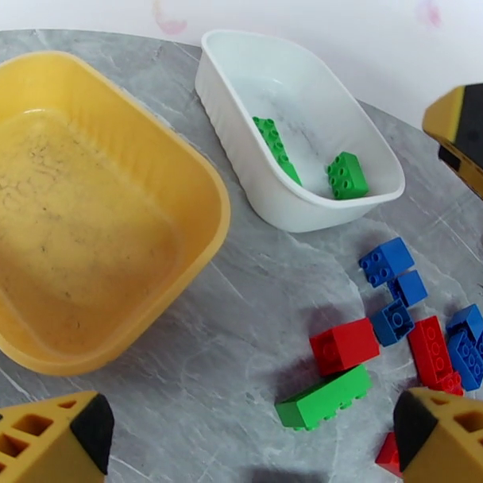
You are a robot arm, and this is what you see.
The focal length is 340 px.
**Question:** How far does the lego near (x=344, y=345) extend at its longest, in centimetres? Digits only.
**Answer:** 5.0

**Question:** Who's farther from the camera here, the lego near (x=344, y=345) or the white dish near (x=304, y=103)?
**Answer:** white dish

**Question:** Camera distance of the yellow dish near (x=66, y=198), in centimetres? Digits only.
**Answer:** 21.9

